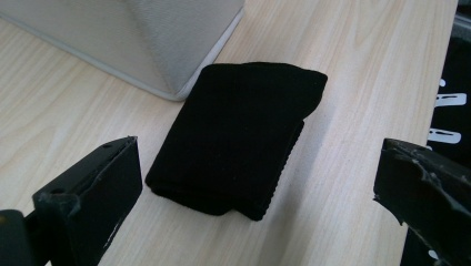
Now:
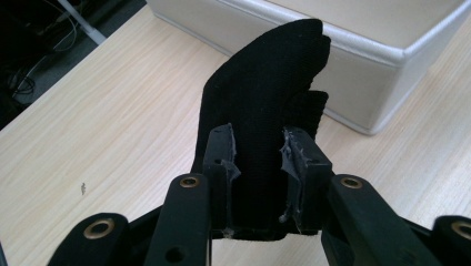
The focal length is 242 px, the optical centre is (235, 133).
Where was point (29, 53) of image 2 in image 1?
out of view
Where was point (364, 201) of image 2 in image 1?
on the gripper
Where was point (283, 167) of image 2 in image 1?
on the gripper
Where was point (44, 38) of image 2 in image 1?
out of view
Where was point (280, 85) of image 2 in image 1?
moved
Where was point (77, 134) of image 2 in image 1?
out of view
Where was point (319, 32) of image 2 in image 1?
moved
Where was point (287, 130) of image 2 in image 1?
moved
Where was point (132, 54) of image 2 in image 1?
out of view
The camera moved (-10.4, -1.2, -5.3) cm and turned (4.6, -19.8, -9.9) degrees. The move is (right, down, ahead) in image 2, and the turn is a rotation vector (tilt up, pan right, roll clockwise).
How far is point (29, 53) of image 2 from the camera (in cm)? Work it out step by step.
Same point in image 1: out of view, so can't triangulate
Depth ≈ 157.0 cm
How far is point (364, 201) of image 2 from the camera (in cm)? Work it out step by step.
Same point in image 1: it moves with the camera, so can't triangulate
Depth ≈ 6.3 cm
